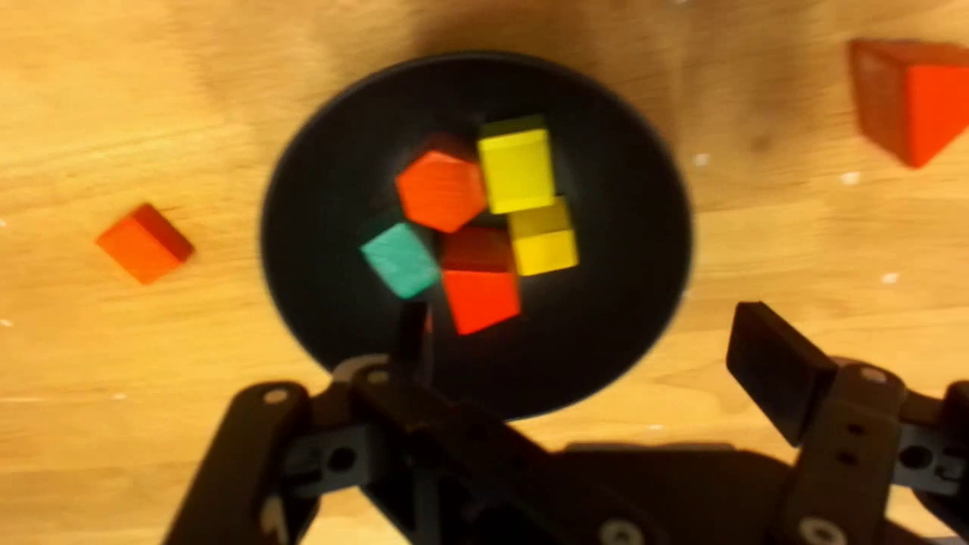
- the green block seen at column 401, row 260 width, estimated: 2.7 centimetres.
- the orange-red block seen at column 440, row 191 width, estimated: 4.0 centimetres.
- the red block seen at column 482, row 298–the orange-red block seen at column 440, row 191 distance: 5.2 centimetres.
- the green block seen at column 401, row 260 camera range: 25.6 centimetres.
